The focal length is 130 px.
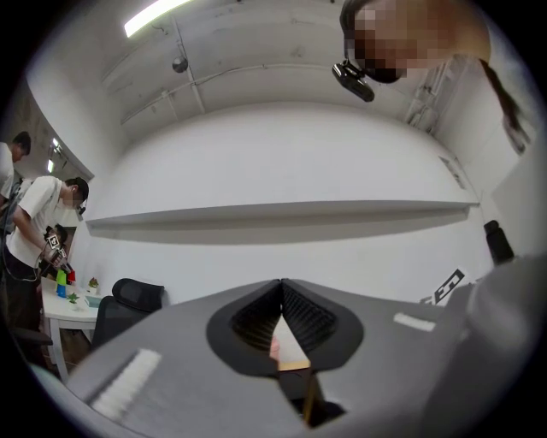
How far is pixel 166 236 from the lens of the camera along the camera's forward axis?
0.696 meters

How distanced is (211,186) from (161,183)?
458mm

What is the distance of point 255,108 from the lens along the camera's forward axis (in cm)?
120.0

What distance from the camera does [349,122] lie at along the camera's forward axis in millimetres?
1006

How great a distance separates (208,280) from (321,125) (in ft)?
4.637

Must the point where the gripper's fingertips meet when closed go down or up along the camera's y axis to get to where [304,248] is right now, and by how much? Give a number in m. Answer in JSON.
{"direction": "down", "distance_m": 0.104}

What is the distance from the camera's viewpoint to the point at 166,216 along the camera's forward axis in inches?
25.72

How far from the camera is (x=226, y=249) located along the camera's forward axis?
0.655 meters

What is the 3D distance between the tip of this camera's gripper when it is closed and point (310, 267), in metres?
0.552

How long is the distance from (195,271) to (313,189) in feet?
2.480

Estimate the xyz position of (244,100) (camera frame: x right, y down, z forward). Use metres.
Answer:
(-0.367, -1.440, 1.232)

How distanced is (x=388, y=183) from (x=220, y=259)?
1.088m

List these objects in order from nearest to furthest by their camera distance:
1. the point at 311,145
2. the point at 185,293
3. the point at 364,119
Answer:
the point at 185,293 < the point at 311,145 < the point at 364,119

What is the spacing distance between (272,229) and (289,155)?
0.472 m

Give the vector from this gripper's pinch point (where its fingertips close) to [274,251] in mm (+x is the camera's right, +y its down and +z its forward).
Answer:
(-8, 120, 532)

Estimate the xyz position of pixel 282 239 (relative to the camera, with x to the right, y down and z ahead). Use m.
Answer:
(0.040, 0.116, 0.668)

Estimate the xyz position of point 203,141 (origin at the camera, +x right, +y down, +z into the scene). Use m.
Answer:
(-0.599, -0.646, 0.914)

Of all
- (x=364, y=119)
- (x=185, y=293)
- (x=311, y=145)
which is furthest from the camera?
(x=364, y=119)

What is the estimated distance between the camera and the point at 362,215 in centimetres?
70.6

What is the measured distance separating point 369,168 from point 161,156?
5.550 feet

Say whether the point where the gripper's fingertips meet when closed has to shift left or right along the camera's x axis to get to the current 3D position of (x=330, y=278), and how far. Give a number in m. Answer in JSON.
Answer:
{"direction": "right", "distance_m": 0.264}

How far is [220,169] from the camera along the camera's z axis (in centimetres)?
72.4

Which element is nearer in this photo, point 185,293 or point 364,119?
point 185,293

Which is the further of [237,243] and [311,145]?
[311,145]

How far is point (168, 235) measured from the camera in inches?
27.47

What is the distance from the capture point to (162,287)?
52.4 cm

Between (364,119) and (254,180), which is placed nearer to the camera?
(254,180)
